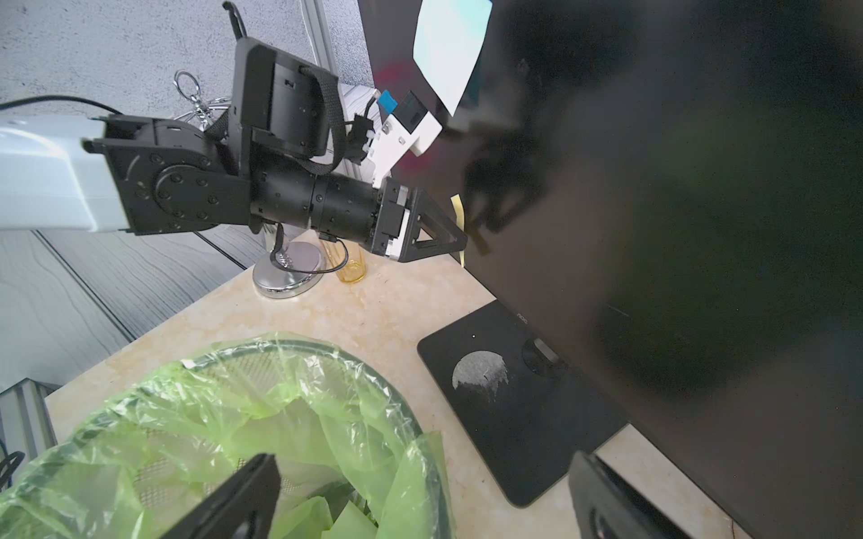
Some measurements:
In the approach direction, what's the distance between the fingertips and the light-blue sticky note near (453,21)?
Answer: Roughly 0.207 metres ahead of the tips.
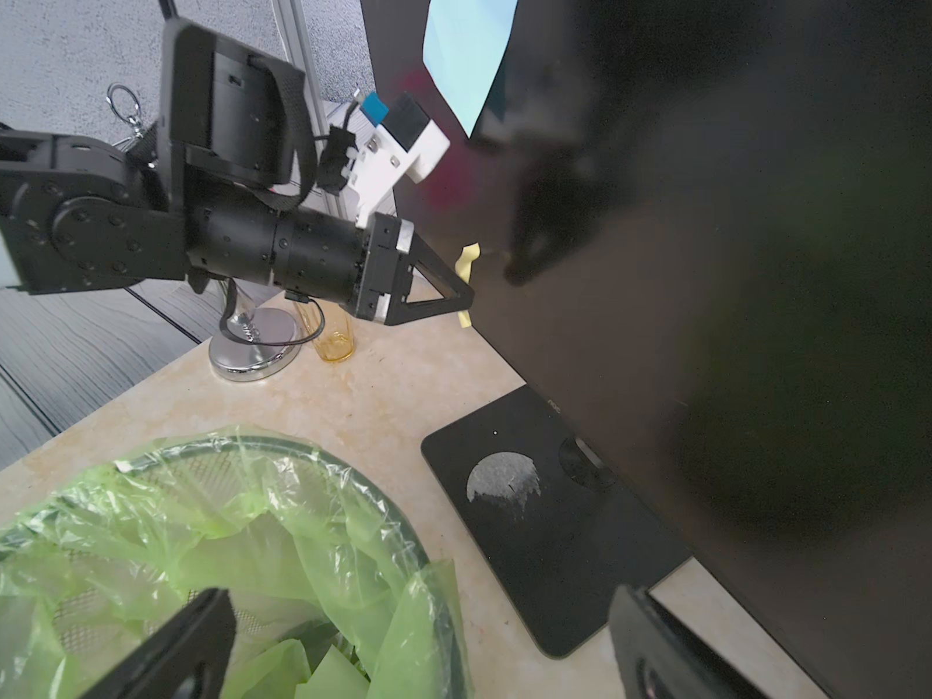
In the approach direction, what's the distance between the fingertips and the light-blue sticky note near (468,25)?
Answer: Roughly 0.208 metres ahead of the tips.
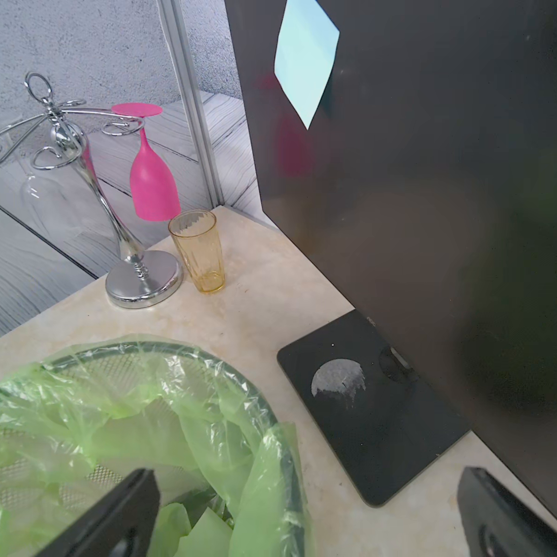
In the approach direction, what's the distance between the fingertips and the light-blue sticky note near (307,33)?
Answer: Roughly 0.230 metres ahead of the tips.
